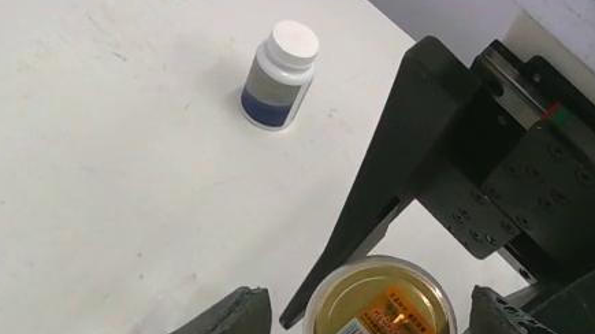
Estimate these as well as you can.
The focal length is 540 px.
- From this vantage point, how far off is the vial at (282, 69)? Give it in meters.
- Approximately 0.419 m.
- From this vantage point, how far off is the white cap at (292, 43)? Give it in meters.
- Approximately 0.413 m.
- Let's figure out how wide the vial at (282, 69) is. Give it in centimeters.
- The vial at (282, 69): about 4.8 cm.
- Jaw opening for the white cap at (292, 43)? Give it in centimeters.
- 3.7 cm or so.
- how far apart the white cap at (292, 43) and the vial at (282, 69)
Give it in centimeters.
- Estimated: 2.1 cm.
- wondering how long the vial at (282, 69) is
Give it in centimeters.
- Approximately 9.2 cm.
